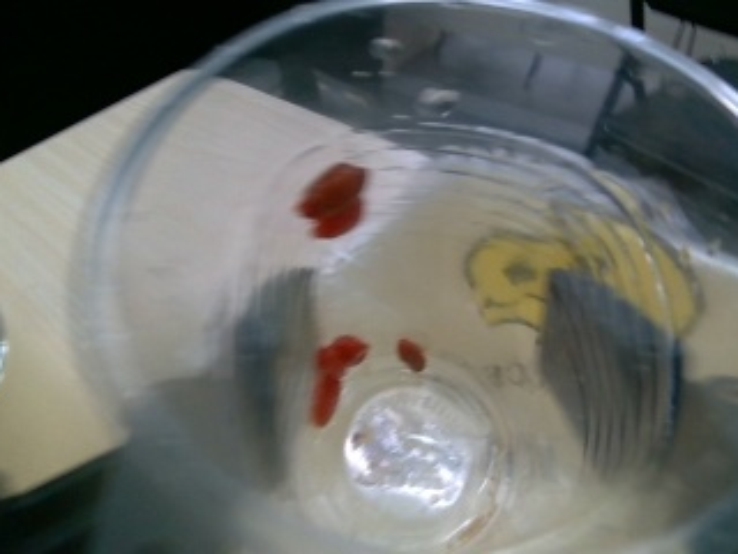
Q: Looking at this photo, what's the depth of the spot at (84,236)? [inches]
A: roughly 17in
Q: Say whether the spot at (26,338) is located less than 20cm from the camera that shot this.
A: no
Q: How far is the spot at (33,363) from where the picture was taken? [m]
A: roughly 0.34m
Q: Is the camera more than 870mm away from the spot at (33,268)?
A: no
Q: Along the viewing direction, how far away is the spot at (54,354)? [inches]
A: roughly 14in
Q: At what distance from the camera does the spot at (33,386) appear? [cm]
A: roughly 33cm
